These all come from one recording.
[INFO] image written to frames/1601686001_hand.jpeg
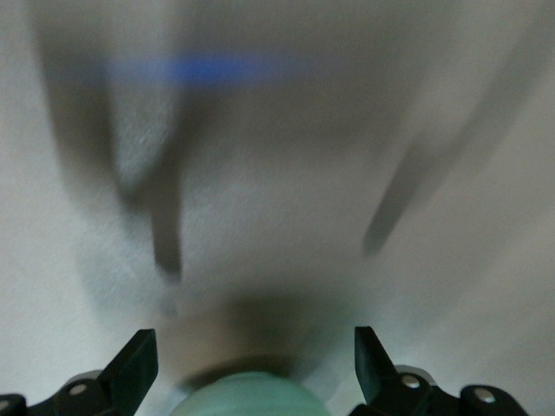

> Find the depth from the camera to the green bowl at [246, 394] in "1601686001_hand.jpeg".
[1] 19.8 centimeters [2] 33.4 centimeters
1
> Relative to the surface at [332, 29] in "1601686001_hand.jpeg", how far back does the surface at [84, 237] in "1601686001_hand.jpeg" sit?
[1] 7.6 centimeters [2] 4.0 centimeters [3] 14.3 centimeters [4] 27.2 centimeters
2
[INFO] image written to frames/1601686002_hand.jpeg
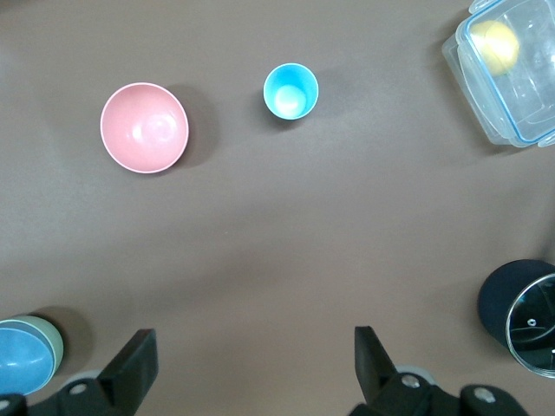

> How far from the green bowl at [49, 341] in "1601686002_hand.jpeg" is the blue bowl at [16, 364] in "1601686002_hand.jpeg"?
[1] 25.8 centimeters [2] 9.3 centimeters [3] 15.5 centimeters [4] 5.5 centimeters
2
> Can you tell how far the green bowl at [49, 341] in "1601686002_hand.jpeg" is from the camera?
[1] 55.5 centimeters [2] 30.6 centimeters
1
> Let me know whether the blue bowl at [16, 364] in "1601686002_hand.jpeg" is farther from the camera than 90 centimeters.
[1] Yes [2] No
2
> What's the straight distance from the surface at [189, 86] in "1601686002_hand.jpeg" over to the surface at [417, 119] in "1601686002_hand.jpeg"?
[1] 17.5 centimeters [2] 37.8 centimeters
2
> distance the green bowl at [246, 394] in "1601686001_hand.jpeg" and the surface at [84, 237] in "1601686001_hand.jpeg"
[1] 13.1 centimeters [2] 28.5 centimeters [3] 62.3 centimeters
1
